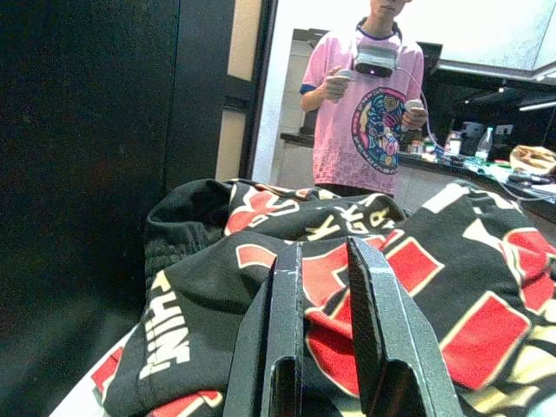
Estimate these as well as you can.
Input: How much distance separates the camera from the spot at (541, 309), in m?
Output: approx. 0.142 m
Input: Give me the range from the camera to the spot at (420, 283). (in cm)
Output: approx. 14.2 cm
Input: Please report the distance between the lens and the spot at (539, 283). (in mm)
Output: approx. 151 mm
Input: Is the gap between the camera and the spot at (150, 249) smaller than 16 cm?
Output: no
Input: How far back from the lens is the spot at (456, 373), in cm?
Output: approx. 12.3 cm
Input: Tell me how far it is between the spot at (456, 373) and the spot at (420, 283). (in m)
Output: approx. 0.034 m
